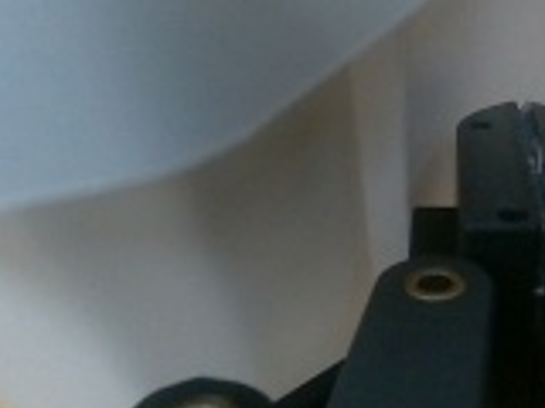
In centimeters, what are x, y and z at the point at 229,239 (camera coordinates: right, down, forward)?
(-0.4, 0.4, 8.1)

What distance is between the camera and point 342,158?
8.4 centimetres

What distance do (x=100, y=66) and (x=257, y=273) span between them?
3.6 cm

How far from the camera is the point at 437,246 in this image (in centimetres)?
8.9

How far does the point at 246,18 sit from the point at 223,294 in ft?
0.117

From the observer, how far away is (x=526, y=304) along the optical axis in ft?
0.250

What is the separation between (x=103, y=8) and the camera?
0.055m

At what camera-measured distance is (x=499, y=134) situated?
0.307 ft

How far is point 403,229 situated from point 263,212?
0.025 meters

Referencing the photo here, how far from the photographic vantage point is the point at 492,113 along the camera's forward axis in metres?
0.103

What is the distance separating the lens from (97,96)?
58mm

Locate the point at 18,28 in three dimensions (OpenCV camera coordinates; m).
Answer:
(-0.017, -0.012, 0.054)

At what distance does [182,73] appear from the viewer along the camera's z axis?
59 millimetres

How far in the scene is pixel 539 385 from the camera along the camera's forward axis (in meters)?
0.079

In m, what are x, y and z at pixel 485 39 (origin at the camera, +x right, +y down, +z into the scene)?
(0.028, -0.022, 0.095)
